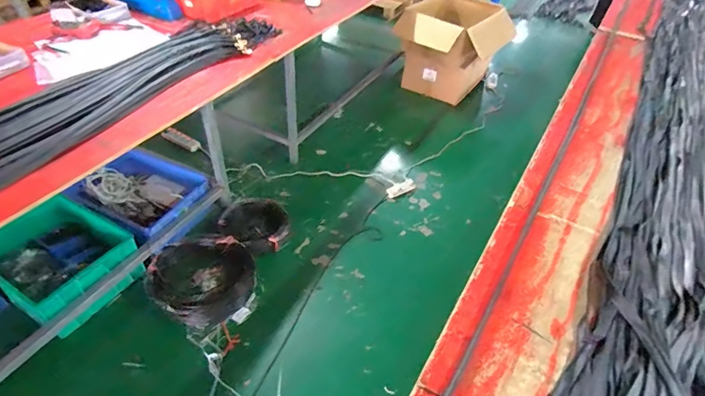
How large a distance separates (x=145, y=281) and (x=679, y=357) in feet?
5.660

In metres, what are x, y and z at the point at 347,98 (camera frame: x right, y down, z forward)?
(-0.036, -0.659, 2.726)

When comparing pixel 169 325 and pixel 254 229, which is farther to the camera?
pixel 254 229

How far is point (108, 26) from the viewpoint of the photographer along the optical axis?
1.881 m

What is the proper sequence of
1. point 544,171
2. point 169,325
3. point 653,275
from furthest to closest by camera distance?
point 169,325 → point 544,171 → point 653,275

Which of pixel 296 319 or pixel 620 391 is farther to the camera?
pixel 296 319

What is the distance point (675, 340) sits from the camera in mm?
802

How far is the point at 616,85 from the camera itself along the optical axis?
170.9 centimetres

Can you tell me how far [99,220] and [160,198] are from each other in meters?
0.300

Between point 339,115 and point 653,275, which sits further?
point 339,115

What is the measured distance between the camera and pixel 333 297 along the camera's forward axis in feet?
5.807

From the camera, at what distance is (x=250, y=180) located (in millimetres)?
2341

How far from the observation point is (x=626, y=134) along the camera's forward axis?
1.451 meters

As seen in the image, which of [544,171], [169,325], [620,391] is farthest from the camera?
[169,325]

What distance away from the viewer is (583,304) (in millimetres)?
916

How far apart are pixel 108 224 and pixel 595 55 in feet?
7.757

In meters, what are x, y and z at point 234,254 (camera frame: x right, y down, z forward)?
(-0.526, 0.254, 1.837)

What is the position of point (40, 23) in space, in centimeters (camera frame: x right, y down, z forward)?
(-139.8, -77.9, 183.7)

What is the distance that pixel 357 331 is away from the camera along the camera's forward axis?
5.510 feet

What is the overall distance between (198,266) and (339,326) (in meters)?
0.665

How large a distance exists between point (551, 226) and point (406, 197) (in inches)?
44.87

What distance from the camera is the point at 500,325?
0.863m

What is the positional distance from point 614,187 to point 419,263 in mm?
918
